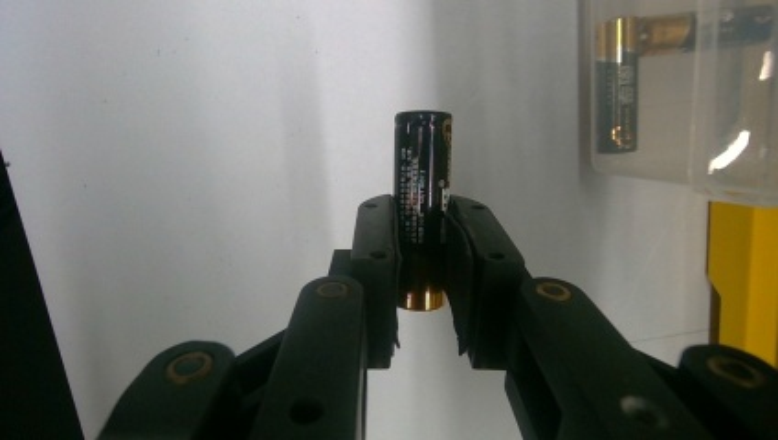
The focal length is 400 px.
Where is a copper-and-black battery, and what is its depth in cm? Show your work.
Position in the image: (422, 127)
Edges: (422, 112), (422, 308)
Size in pixels = 308 - 112 = 196 px
Physical size ≈ 5.0 cm
Distance from the camera = focal length * physical size / size in pixels = 400 * 5.0 / 196 = 10.2 cm
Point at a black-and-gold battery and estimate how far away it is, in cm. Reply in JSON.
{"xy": [617, 32], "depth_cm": 14.4}
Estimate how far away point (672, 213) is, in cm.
19.7
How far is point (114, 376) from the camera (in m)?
0.19
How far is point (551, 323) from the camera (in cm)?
6.4
